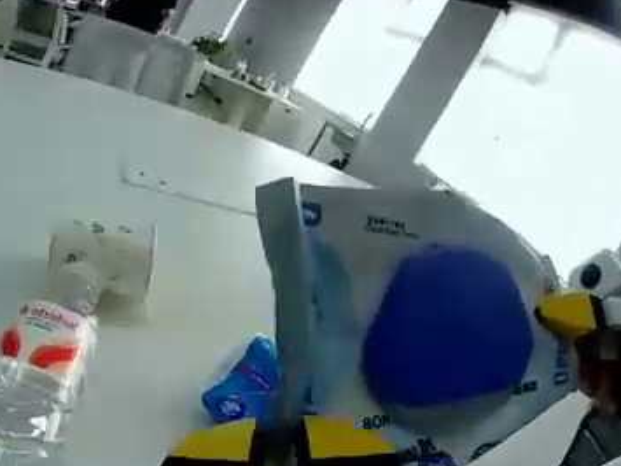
### Which is the more distant of the red label at [56, 337] and the white cup at [107, 261]?
the white cup

### Camera distance of the big blue disc at [438, 319]?
6.4 inches

### How much distance separates the camera from the surface at [90, 20]?
34.5 inches

### Please report the distance between the lens and the blue tissue packet at [242, 381].
9.5 inches

### which is nearer, the surface at [495, 430] or the surface at [228, 30]
the surface at [495, 430]

